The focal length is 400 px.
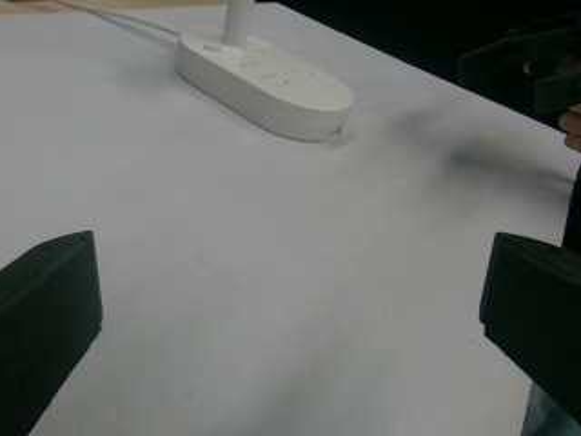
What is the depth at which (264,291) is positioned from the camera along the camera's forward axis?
205mm

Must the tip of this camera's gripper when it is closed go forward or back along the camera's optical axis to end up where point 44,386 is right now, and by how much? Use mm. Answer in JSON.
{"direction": "back", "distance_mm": 50}

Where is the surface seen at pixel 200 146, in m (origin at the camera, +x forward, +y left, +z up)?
(0.284, 0.066, 0.053)

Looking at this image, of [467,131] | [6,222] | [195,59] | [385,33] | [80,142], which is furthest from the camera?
[385,33]

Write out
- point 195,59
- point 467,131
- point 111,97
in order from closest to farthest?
point 111,97 < point 195,59 < point 467,131

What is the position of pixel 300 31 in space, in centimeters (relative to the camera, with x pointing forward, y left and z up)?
(56.5, -1.3, 26.6)

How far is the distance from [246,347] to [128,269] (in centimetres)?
6.9

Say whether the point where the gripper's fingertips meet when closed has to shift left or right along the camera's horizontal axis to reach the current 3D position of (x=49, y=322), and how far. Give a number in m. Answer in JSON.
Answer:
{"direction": "left", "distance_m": 0.042}

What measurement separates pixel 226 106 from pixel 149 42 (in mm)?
136

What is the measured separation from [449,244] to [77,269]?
0.848ft

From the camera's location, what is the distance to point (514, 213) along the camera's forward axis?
34.2 centimetres

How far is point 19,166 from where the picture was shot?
0.22 m

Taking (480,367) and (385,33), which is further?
(385,33)

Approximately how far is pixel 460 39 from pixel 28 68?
0.59 metres

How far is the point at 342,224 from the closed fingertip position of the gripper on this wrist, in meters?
0.15

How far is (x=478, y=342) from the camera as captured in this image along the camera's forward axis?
22.2 cm

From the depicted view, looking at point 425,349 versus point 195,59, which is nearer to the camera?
point 425,349

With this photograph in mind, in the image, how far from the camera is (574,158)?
0.48m

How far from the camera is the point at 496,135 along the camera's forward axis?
1.533ft

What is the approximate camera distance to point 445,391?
19.3cm

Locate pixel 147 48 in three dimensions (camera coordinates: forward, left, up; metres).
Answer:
(0.384, 0.144, 0.171)

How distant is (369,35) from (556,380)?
27.24 inches

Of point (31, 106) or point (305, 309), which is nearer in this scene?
point (305, 309)

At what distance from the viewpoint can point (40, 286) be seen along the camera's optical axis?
6.3 centimetres

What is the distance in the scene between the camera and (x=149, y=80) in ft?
1.10

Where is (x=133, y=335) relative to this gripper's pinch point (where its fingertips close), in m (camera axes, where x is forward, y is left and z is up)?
(0.051, 0.067, -0.043)

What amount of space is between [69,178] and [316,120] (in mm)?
186
